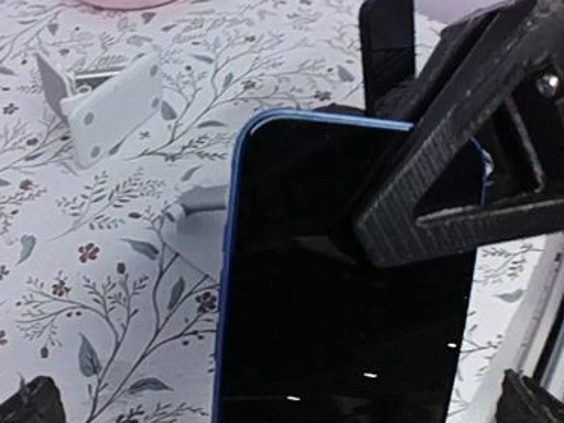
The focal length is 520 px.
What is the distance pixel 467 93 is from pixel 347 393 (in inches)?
3.50

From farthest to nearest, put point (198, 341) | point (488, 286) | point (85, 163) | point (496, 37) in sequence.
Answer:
point (85, 163)
point (488, 286)
point (198, 341)
point (496, 37)

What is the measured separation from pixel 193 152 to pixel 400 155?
33.3 cm

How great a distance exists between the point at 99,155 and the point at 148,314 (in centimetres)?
15.5

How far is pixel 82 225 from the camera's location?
37.8cm

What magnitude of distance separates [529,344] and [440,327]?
0.821 feet

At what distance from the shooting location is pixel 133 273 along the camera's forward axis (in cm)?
35.7

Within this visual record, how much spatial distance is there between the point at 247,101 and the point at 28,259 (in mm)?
254

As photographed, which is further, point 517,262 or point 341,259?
point 517,262

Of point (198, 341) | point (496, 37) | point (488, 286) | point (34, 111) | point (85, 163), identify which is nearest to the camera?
point (496, 37)

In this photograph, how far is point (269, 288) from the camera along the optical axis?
0.441 ft

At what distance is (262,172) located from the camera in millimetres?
128

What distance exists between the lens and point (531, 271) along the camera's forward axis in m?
0.389

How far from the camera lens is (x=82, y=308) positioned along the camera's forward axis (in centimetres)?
33.4

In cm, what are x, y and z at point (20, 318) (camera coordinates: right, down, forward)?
(-17.8, 7.7, 32.1)

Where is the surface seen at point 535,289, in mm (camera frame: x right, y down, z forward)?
(200, 66, 378)

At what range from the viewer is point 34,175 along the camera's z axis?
40.5cm

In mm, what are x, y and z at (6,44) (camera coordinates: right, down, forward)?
(-323, -187, 525)

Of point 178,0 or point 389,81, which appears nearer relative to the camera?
point 389,81

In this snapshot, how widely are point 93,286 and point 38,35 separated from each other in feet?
1.183

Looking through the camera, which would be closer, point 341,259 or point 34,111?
point 341,259

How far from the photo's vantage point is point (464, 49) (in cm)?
14.1

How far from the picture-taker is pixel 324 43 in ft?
1.901
